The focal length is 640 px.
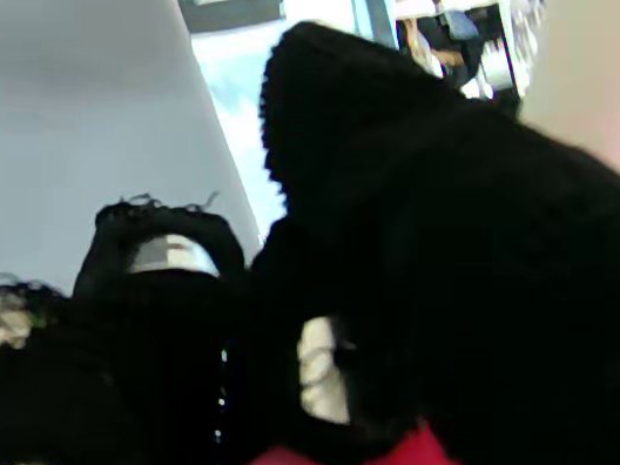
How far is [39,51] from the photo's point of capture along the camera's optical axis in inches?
8.70

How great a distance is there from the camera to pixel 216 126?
0.914ft

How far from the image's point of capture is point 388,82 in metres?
0.09

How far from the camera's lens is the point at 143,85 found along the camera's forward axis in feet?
0.83

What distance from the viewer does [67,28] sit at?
0.23 m

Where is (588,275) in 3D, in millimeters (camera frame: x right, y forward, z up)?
(23, 64, -4)

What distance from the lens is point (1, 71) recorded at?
0.694 ft

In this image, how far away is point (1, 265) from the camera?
0.682 ft

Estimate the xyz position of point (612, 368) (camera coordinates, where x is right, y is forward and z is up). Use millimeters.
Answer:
(24, 61, -11)

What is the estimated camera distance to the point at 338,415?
80 mm

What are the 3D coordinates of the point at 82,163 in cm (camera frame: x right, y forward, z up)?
(-8.5, 23.0, 2.6)

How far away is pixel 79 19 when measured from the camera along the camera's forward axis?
0.765 feet
